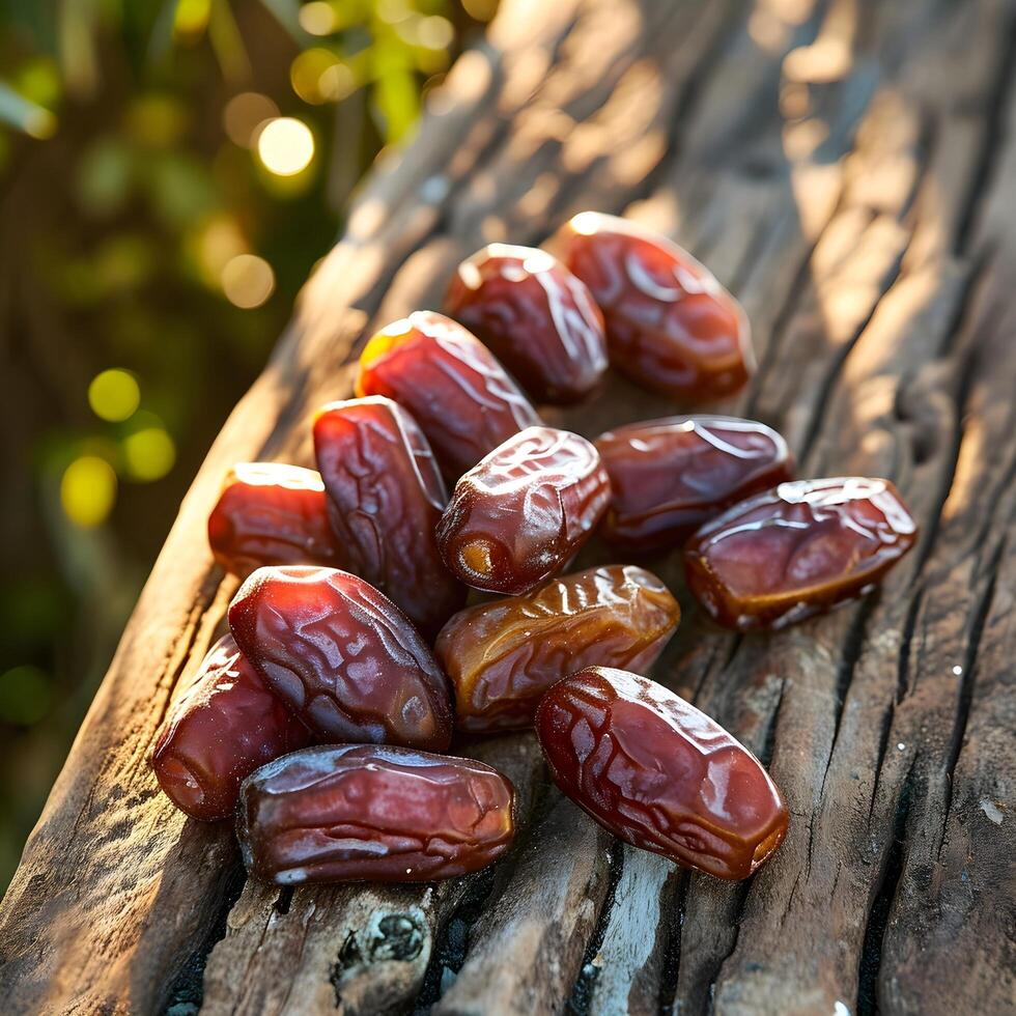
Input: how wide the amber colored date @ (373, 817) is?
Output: 2.1 centimeters.
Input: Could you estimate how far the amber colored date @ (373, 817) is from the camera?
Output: 27.9 centimeters.
